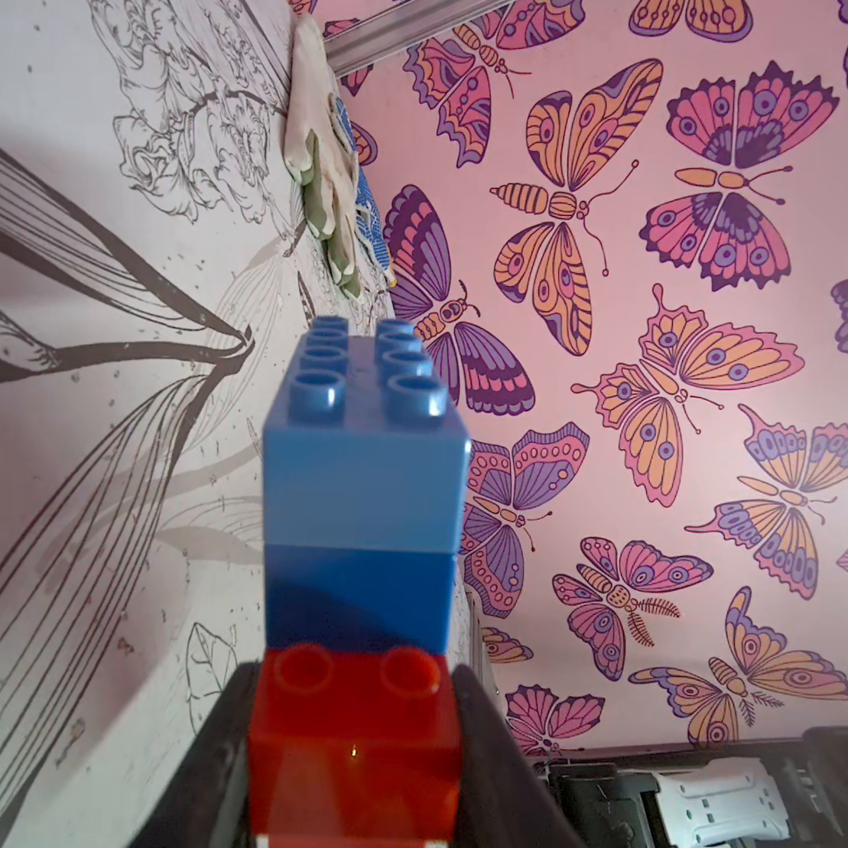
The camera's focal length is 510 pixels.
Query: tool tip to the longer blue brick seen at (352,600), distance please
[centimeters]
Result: 2 cm
